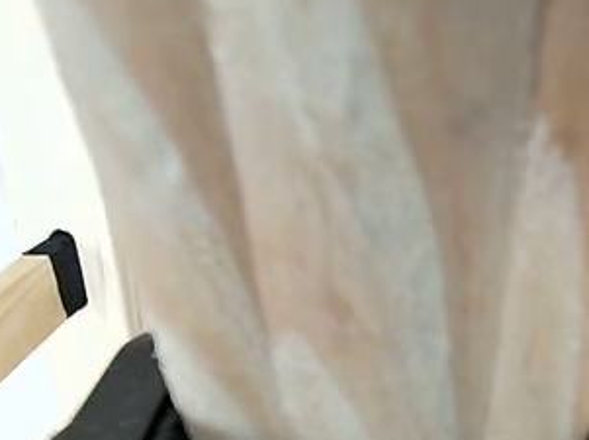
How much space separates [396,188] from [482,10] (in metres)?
0.014

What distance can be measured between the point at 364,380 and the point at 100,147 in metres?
0.031

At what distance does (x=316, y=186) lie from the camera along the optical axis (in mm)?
49

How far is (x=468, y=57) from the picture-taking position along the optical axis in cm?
4.3

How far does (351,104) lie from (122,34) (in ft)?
0.059

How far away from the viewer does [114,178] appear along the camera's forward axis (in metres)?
0.055

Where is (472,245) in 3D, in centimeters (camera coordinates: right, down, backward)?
(1.5, 0.2, -4.9)

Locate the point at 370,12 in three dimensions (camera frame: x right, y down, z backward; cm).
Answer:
(0.6, -1.5, -4.3)

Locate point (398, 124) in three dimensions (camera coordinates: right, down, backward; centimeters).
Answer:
(0.8, -0.7, -4.6)

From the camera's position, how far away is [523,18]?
42 mm

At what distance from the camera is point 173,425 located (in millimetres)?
64

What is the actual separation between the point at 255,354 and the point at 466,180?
0.085ft

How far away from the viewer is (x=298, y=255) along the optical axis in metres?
0.052

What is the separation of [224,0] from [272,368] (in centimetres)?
3.2

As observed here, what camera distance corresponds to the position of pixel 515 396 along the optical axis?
0.054 m

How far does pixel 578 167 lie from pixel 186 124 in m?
0.032

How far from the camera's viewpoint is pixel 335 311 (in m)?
0.053

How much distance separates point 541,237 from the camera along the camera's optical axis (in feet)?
0.161
